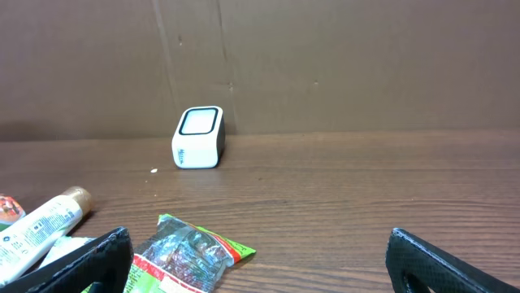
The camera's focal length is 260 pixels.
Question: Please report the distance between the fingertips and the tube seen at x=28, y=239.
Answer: 37.8cm

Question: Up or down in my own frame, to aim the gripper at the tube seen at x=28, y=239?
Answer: down

